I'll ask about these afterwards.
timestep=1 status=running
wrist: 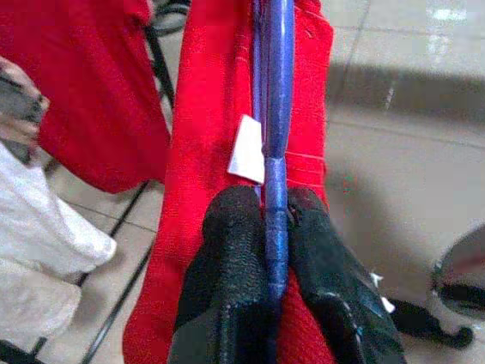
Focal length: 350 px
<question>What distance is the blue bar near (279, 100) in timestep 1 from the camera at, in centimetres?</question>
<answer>7.1 centimeters</answer>
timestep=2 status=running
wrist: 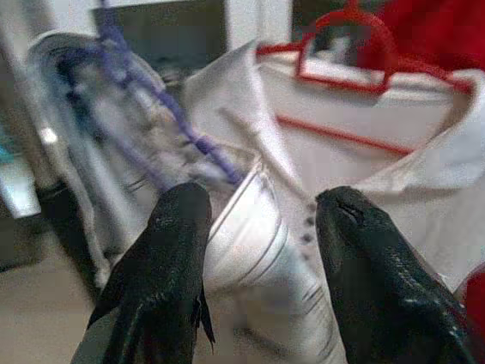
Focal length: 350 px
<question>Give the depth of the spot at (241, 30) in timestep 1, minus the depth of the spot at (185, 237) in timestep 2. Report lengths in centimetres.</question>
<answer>6.9 centimeters</answer>
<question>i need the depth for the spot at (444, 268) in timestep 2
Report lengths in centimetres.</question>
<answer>29.7 centimeters</answer>
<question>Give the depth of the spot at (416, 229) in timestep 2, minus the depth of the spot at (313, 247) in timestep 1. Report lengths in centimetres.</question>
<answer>22.8 centimeters</answer>
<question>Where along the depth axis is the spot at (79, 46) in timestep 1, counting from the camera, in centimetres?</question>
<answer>58.6 centimeters</answer>
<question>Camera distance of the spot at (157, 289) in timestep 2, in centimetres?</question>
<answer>6.1 centimeters</answer>
